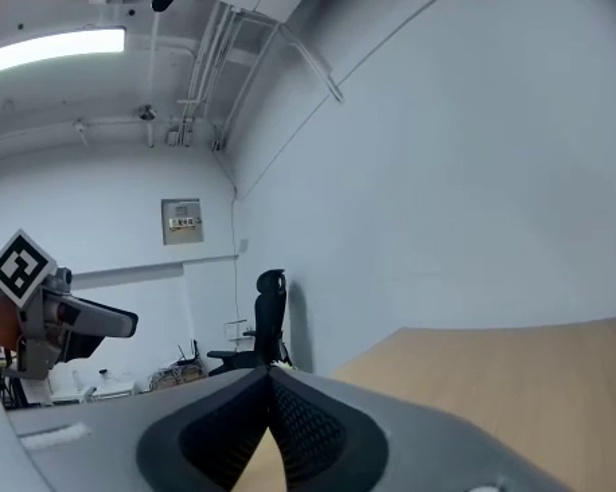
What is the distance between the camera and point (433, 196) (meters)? Approximately 0.8 m.
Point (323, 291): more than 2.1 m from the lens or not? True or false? False.
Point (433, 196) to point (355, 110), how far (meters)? About 0.6 m.
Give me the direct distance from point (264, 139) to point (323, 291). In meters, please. 1.4 m
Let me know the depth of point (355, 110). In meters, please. The depth is 1.0 m.
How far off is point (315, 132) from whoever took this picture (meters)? The camera is 1.2 m from point (315, 132).
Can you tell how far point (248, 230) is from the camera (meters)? The depth is 2.1 m.
